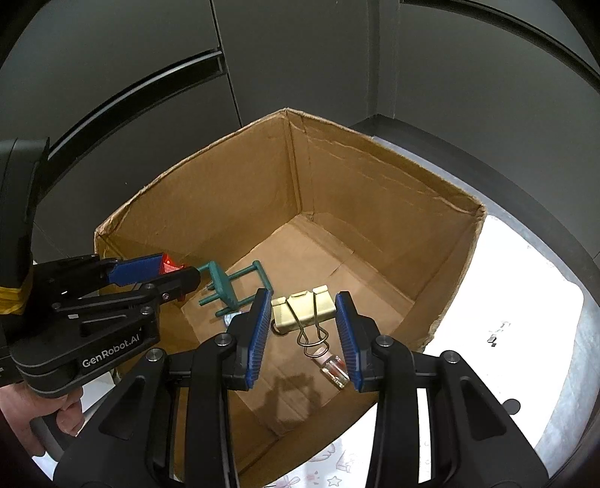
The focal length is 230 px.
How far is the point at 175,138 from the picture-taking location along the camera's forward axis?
32.1 centimetres

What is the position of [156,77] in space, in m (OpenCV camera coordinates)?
(-0.220, -0.242, 0.234)

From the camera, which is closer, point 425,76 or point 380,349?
point 380,349

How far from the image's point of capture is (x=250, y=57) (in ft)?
1.021

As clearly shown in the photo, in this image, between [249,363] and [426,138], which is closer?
[249,363]

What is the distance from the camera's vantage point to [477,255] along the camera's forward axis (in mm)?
404

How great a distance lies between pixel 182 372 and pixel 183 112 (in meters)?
0.380

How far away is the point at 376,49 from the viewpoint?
35.5 cm

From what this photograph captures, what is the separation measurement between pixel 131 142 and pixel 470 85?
1.926 ft

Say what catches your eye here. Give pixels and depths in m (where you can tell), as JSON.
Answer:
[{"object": "teal rack", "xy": [225, 287]}, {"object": "binder clip", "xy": [304, 310], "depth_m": 0.132}]

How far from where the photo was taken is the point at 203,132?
35.0cm

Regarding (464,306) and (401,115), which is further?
(401,115)

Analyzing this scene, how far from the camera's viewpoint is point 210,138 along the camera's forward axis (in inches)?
14.44

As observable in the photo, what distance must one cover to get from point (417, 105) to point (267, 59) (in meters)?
0.320

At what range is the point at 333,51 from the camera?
0.396 m

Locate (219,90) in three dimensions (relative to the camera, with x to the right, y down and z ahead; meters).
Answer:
(-0.140, -0.253, 0.320)

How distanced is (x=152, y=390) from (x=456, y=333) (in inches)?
17.48

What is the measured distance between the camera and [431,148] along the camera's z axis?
1.428 ft
